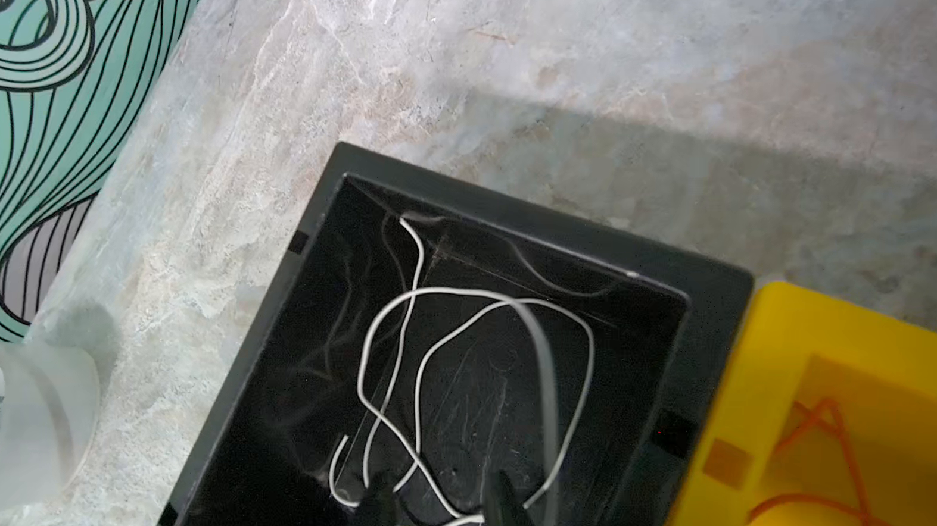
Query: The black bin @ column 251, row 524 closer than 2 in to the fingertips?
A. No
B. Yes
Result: A
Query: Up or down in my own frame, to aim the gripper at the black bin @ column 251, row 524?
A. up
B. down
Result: B
